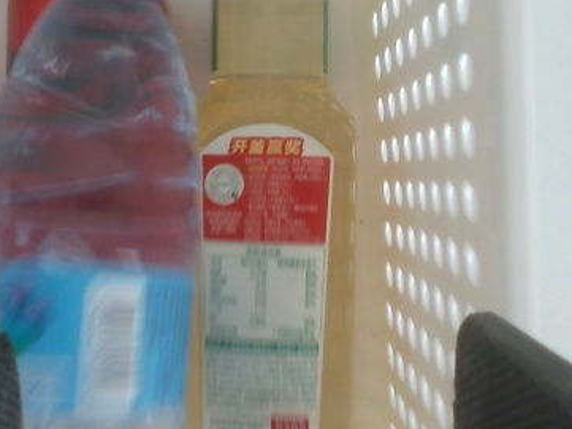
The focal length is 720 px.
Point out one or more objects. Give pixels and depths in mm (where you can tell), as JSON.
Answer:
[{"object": "red cola can", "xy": [38, 5], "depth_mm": 214}, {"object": "water bottle", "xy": [86, 211]}, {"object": "yellow tea bottle", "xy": [271, 227], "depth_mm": 228}, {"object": "dustbin", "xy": [434, 148], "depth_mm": 223}]

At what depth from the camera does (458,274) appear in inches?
8.42

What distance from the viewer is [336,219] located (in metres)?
0.235

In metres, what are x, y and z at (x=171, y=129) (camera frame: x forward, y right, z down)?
(0.196, -0.032, -0.024)

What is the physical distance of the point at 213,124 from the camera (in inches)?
9.10

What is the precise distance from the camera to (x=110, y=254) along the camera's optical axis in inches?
6.98

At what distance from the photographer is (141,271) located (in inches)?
7.08

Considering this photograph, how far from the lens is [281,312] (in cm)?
22.9

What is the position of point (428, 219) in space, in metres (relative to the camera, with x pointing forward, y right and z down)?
(0.227, 0.044, 0.001)

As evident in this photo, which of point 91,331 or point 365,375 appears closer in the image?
point 91,331

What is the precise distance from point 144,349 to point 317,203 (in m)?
0.077

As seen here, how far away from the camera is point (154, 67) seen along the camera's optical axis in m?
0.198

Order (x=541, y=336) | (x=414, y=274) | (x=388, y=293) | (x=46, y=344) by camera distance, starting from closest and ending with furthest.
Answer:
(x=46, y=344) < (x=414, y=274) < (x=388, y=293) < (x=541, y=336)

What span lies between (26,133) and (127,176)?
0.096 ft

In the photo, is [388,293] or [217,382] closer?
[217,382]

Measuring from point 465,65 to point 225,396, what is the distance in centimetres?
12.6

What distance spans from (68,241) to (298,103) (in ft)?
0.309

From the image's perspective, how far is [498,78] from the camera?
21.9 centimetres
